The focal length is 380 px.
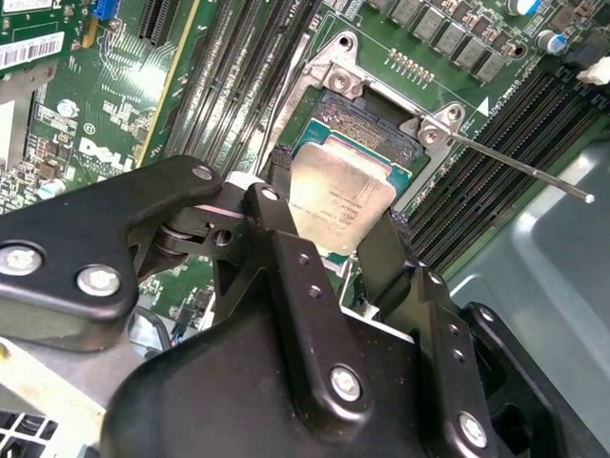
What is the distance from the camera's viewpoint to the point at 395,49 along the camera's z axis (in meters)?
0.15

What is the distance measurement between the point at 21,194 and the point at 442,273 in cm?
22.7

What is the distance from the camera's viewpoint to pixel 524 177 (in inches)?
6.93

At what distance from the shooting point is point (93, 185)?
7.9cm

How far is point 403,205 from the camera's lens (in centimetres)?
18.7

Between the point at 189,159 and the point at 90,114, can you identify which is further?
the point at 90,114

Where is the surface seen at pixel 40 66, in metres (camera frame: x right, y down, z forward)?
(-0.089, -0.054, 0.126)

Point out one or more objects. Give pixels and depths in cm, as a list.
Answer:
- open socket (376,118): 16.3 cm
- motherboard (87,143): 17.6 cm
- cpu (345,191): 14.5 cm

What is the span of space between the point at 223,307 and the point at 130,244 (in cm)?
3.2

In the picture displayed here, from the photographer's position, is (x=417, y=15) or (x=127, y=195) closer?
(x=127, y=195)

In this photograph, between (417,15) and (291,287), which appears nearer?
(291,287)

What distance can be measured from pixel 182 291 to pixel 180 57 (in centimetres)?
14.2

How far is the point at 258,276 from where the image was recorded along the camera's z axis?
0.289 feet

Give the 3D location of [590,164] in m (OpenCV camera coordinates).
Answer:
(0.131, -0.029, 0.171)

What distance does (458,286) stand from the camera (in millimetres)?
209

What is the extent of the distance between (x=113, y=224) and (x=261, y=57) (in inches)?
4.16

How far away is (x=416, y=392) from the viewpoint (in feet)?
0.25

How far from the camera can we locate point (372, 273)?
0.467 ft
